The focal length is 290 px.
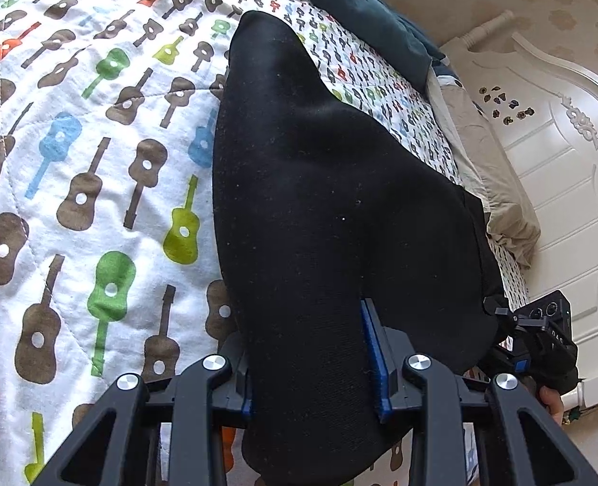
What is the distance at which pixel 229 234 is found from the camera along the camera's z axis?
105mm

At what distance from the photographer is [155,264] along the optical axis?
0.112 m

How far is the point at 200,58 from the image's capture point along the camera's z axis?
0.585ft

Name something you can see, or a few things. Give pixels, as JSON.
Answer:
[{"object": "bed", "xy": [55, 139]}]

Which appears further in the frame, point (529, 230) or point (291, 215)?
point (529, 230)

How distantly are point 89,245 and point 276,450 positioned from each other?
0.333 ft

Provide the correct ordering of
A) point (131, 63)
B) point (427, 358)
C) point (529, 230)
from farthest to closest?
point (529, 230), point (131, 63), point (427, 358)

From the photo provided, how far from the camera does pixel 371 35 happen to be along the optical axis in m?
0.559

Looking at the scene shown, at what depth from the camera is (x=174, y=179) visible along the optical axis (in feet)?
0.438

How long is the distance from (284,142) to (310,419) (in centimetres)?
10.6

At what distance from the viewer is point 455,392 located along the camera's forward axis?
6.2cm

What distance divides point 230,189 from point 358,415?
0.093m

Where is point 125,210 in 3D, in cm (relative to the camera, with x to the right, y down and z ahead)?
(-7.5, -1.4, 11.0)

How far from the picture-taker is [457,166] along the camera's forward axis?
0.598 metres

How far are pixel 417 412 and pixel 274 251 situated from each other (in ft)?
0.221

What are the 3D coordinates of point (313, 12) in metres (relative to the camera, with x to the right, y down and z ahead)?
(0.019, -0.431, 0.427)

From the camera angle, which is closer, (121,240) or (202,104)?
(121,240)

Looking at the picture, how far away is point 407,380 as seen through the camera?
7.5 cm
